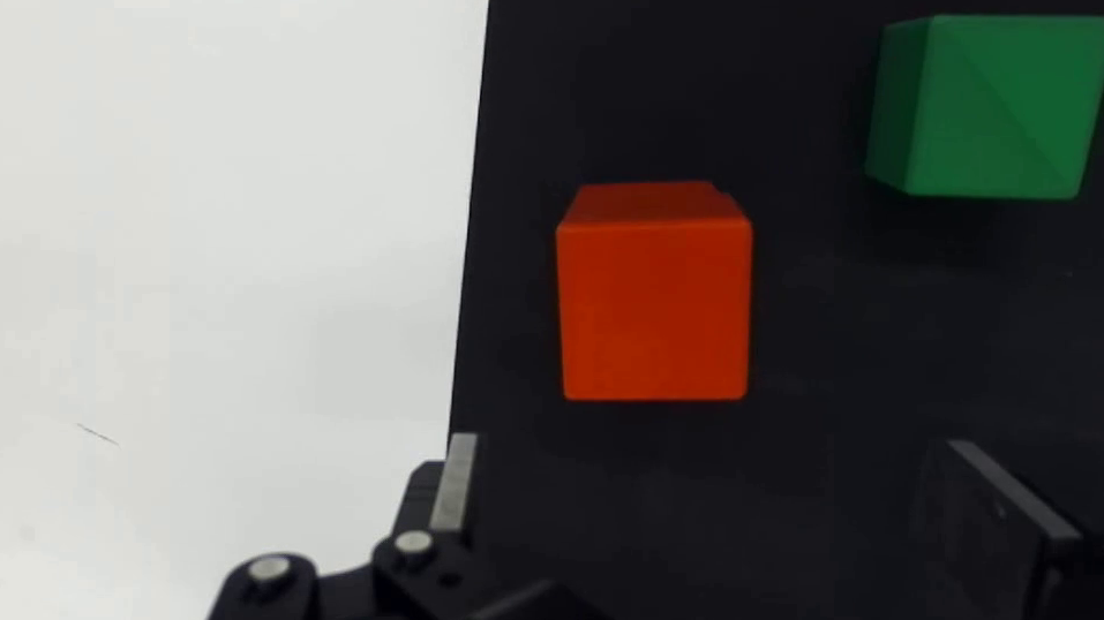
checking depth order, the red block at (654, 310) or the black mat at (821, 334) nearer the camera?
The red block, it seems.

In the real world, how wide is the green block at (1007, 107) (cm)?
It measures about 6.7 cm.

